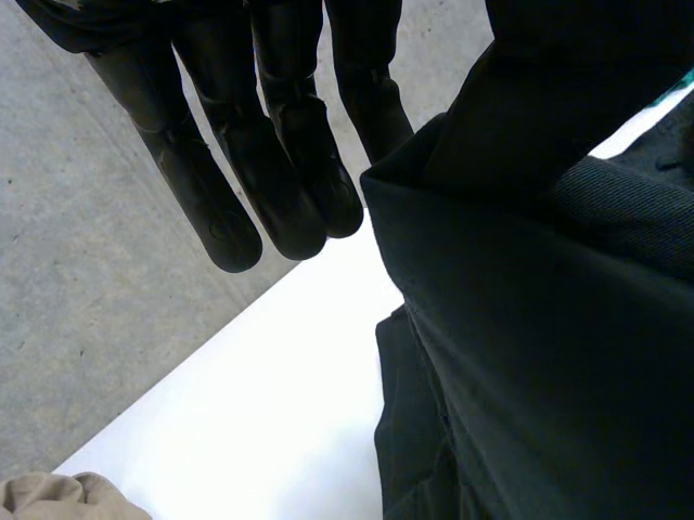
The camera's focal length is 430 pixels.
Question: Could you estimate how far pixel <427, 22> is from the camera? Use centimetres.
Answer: about 87.9 cm

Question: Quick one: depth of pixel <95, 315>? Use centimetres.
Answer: about 56.8 cm

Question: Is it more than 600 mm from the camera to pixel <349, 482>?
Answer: no

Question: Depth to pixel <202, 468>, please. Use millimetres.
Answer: about 371 mm

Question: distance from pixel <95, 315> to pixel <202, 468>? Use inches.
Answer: about 12.2 in

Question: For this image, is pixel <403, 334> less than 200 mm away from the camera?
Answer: no

